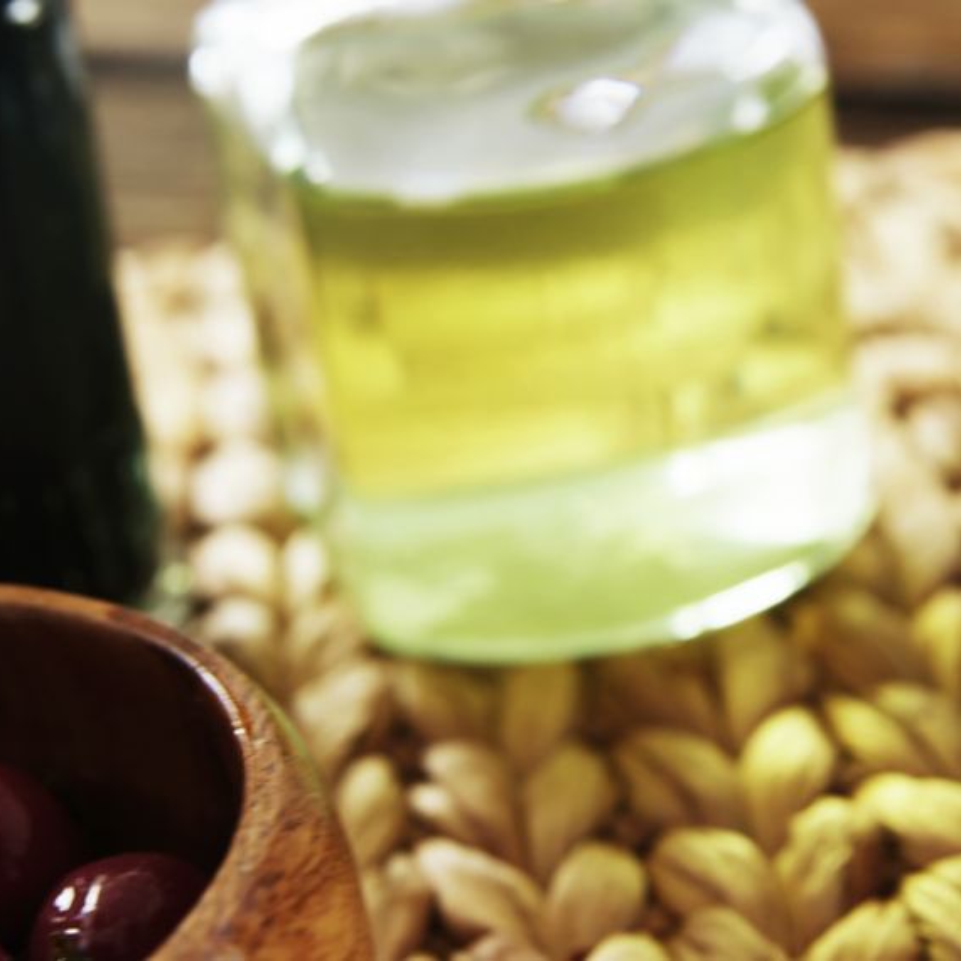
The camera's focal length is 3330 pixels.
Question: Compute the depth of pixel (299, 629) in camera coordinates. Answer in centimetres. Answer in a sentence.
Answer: The camera depth at pixel (299, 629) is 44.4 cm.

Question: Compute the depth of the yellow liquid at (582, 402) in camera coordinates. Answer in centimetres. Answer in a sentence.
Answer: The camera depth at the yellow liquid at (582, 402) is 42.6 cm.

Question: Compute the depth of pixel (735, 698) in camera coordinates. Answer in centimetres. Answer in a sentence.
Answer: The camera depth at pixel (735, 698) is 41.9 cm.

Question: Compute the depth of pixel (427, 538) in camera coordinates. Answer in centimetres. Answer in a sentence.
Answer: The camera depth at pixel (427, 538) is 43.1 cm.

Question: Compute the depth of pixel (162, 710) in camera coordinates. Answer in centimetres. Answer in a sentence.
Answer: The camera depth at pixel (162, 710) is 35.1 cm.

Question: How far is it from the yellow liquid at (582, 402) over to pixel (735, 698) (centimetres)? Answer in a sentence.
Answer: The real-world distance between the yellow liquid at (582, 402) and pixel (735, 698) is approximately 4.3 cm.

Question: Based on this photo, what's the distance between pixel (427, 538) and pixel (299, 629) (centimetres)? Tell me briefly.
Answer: Straight-line distance, pixel (427, 538) to pixel (299, 629): 2.5 cm.

